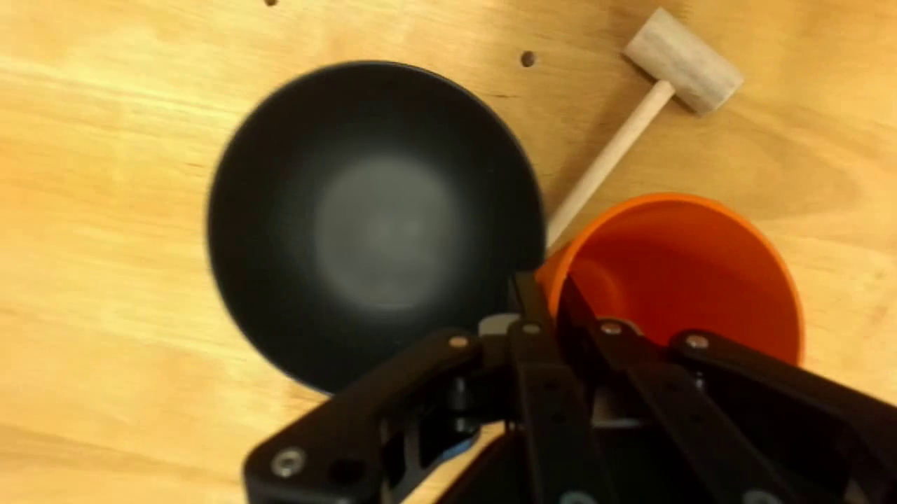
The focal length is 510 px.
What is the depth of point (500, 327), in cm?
14.2
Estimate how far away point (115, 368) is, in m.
0.337
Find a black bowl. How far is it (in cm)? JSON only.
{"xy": [378, 222], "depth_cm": 32.4}
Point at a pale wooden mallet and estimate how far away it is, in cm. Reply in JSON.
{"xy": [696, 75], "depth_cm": 28.8}
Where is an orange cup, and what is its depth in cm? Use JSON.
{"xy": [674, 268], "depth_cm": 20.0}
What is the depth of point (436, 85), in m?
0.258
